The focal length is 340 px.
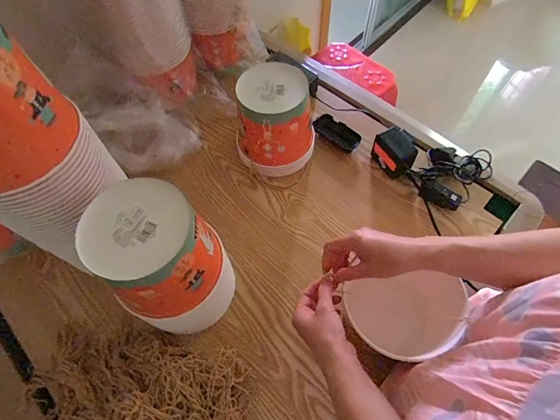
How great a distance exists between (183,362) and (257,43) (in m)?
0.739

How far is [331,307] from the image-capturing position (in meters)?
0.420

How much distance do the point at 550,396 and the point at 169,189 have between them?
40.6 cm

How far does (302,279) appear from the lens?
1.991 ft

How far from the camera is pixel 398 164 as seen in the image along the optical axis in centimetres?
66.4

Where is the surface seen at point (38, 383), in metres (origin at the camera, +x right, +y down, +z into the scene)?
(-0.370, 0.267, 0.525)

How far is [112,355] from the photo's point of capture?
0.532 meters

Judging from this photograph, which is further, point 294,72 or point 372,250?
point 294,72

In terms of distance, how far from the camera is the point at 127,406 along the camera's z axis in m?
0.450

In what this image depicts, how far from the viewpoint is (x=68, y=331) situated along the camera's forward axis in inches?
22.50

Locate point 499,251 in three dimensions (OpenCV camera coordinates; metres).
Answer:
(0.248, 0.047, 0.387)

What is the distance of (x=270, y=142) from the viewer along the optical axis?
2.096 ft

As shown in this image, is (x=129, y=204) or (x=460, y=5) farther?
(x=460, y=5)

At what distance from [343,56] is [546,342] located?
1.054 meters

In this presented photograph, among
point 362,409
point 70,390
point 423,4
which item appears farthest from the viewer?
point 423,4

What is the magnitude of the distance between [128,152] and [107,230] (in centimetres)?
35.8

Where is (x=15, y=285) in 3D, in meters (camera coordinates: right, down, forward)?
(-0.470, 0.135, 0.607)

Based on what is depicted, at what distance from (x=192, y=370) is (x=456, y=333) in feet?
1.215

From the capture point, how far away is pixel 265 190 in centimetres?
69.8

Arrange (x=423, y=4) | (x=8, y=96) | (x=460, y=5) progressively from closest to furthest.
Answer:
(x=8, y=96)
(x=460, y=5)
(x=423, y=4)

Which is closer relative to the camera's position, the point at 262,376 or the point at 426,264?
the point at 426,264

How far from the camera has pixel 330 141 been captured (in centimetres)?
73.4

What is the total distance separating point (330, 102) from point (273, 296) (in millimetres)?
455
